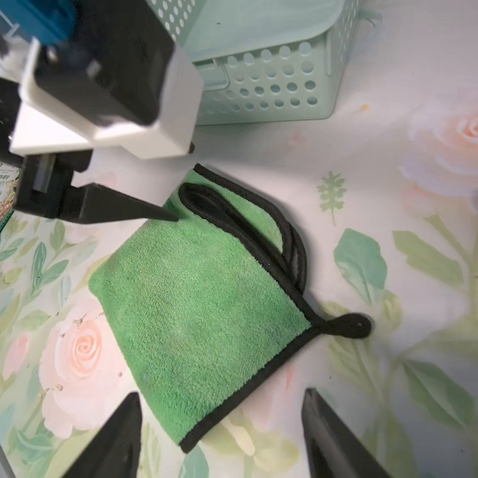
forward gap from fingertips along the gripper's axis to the dishcloth at [198, 289] - 11.1 cm.
required lateral move for the dishcloth at [198, 289] - Left.
